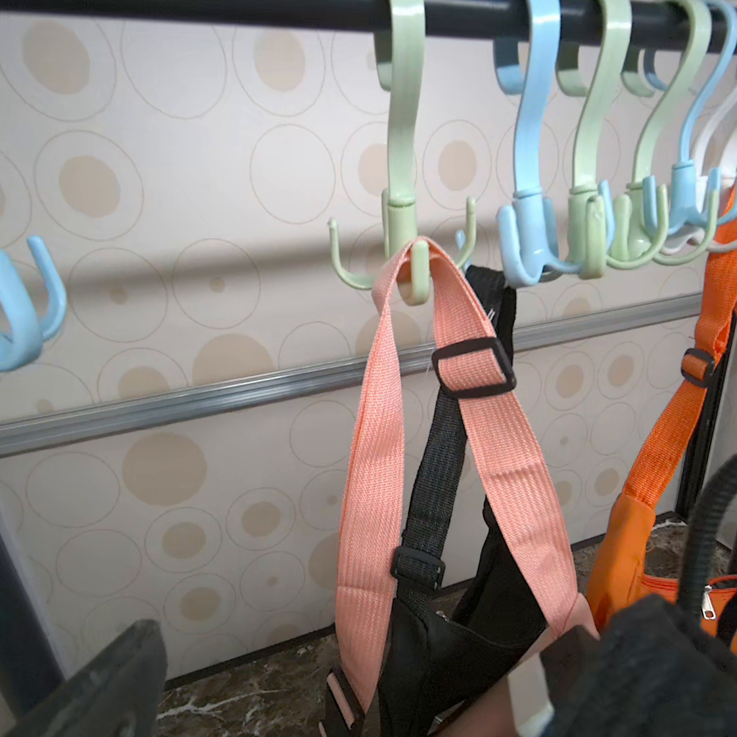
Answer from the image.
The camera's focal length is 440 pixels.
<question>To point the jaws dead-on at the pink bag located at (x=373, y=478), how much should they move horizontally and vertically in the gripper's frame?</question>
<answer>0.6cm left; 6.5cm down.</answer>
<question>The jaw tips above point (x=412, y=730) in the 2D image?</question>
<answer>Yes.</answer>
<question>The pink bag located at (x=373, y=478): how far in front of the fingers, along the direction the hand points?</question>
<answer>Approx. 14.0cm.</answer>
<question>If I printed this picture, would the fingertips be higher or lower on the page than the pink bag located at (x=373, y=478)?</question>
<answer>Lower.</answer>
